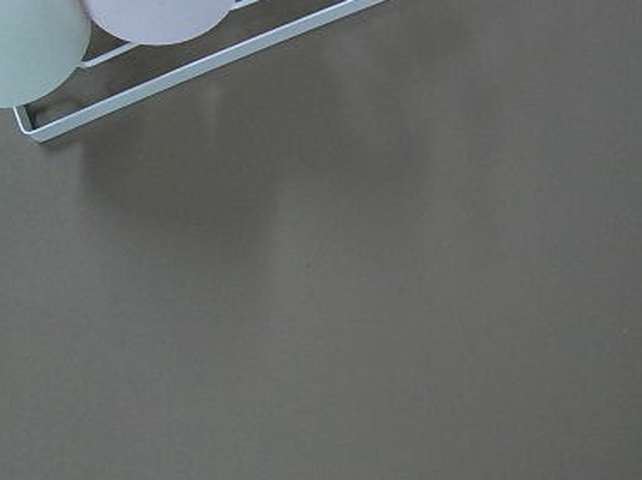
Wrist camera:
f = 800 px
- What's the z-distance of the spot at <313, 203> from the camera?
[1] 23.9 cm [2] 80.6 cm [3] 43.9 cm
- 3
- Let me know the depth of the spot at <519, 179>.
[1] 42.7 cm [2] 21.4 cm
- 1
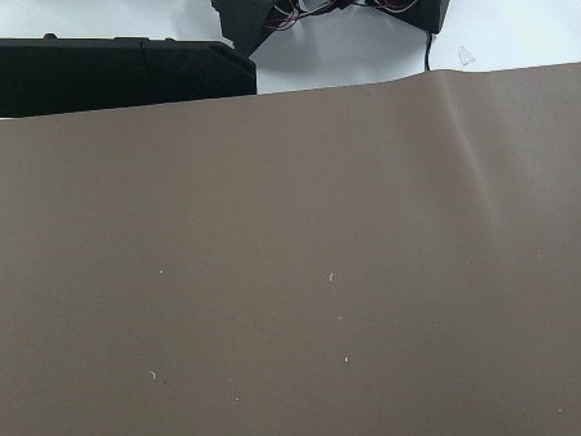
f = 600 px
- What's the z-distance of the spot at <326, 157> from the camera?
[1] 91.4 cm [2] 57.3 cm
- 2
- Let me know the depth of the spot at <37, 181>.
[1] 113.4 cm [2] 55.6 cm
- 2
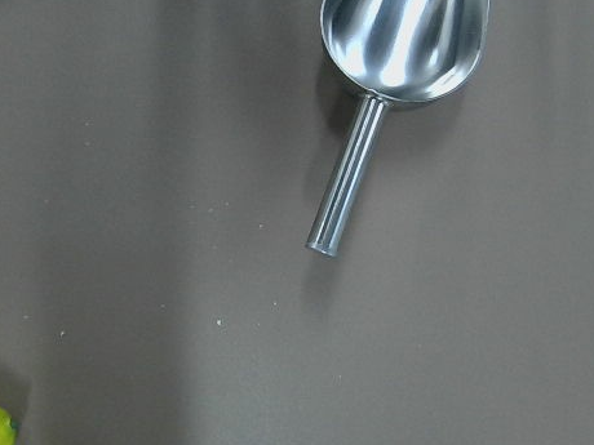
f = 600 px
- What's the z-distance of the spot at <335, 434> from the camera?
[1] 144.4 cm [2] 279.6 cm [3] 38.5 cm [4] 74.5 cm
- 3
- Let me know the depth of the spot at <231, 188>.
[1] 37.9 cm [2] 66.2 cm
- 1
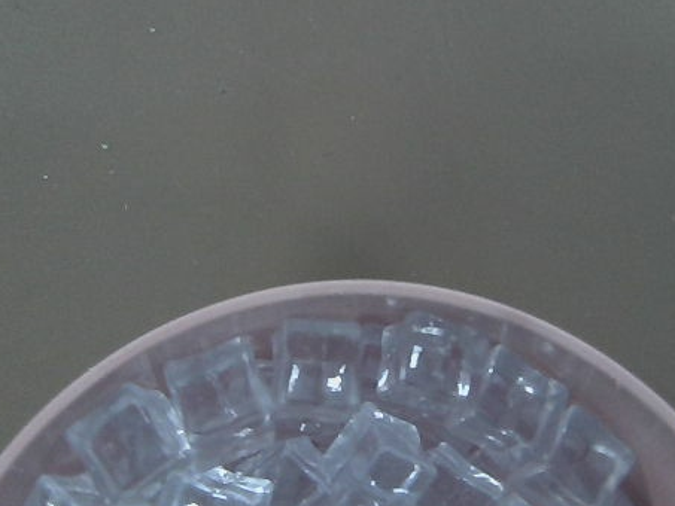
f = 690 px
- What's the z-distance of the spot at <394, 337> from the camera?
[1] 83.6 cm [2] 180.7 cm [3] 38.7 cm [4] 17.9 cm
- 4
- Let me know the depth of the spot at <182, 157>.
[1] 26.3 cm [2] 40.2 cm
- 1
